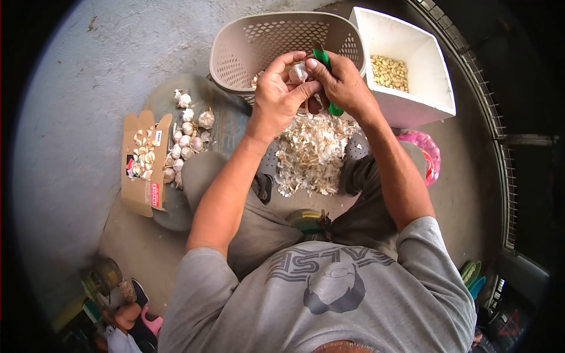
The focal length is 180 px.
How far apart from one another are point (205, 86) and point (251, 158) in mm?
435

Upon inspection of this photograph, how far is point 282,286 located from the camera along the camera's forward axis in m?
0.248

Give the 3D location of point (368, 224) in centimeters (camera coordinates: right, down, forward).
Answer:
(18.3, 9.1, 38.0)

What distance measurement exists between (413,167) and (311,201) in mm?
616

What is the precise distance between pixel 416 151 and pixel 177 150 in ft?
2.195

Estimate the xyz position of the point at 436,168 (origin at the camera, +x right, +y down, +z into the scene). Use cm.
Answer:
(73.7, -8.5, 67.8)

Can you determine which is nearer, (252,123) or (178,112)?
(252,123)

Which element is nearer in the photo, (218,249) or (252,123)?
(252,123)

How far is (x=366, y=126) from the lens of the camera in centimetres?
25.6

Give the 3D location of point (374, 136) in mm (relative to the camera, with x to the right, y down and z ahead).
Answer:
(139, -79, 263)

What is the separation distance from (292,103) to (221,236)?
258 mm

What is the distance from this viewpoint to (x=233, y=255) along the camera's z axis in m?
0.389

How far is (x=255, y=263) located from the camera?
1.305 ft

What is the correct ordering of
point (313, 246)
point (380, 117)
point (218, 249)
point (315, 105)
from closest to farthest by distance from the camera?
1. point (380, 117)
2. point (315, 105)
3. point (218, 249)
4. point (313, 246)

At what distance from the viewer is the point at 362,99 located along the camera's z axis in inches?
8.83

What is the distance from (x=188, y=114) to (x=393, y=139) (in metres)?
0.568

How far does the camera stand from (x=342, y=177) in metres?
0.824

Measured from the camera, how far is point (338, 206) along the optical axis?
84.7cm

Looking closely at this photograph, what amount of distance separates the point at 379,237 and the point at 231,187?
332 mm

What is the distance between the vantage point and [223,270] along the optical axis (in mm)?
268

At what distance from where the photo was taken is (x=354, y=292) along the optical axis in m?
0.217

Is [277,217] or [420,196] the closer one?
[420,196]

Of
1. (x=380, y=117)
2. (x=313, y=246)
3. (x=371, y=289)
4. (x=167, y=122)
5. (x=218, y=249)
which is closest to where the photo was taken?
(x=371, y=289)
